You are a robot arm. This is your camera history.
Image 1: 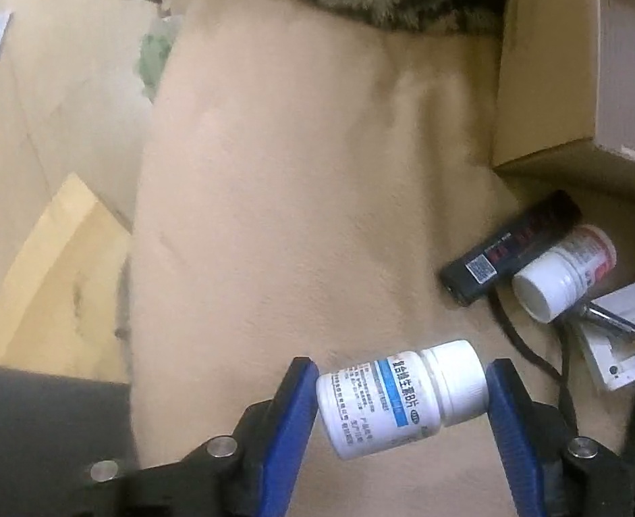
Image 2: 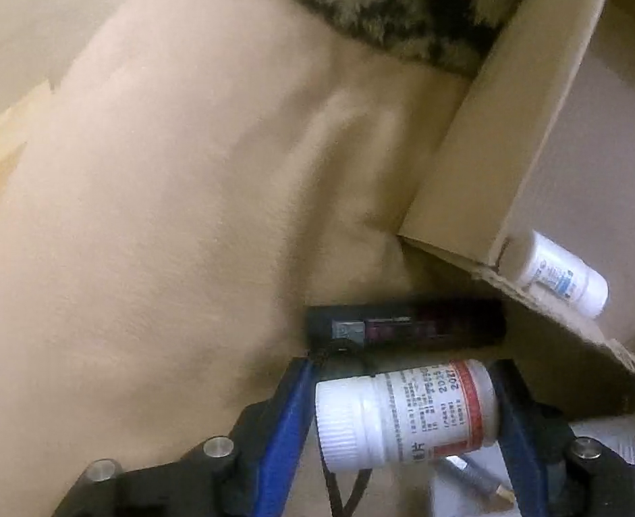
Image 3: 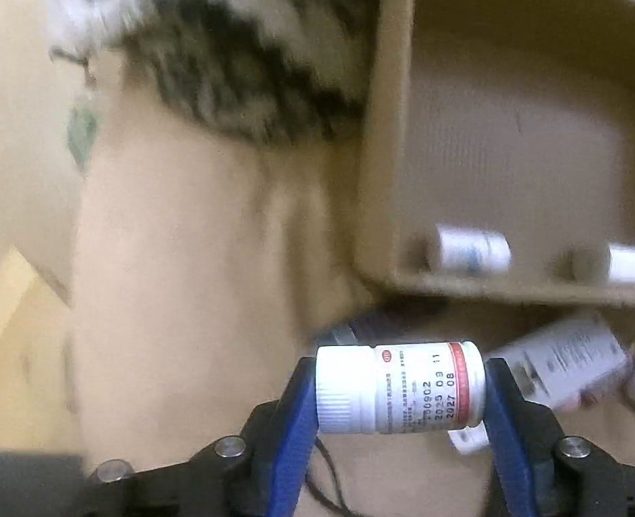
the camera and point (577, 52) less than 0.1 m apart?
no

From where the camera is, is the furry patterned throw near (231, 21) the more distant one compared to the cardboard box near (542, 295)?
yes

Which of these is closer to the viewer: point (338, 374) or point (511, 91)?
point (338, 374)

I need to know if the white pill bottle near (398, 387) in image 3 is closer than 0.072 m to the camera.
no

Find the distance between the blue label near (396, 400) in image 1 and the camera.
0.104 m

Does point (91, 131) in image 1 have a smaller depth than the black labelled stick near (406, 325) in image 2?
no

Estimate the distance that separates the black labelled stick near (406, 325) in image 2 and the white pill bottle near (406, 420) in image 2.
0.062 m

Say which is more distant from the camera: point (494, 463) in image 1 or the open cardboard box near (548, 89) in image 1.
point (494, 463) in image 1

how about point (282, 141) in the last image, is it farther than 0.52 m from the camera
no

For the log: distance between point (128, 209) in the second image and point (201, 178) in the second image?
0.033 m

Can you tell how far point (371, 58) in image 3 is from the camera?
0.247 m

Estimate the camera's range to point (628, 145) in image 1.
0.186 m

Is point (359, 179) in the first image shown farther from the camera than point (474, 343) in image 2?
yes

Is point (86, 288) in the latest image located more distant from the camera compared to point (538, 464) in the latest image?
yes

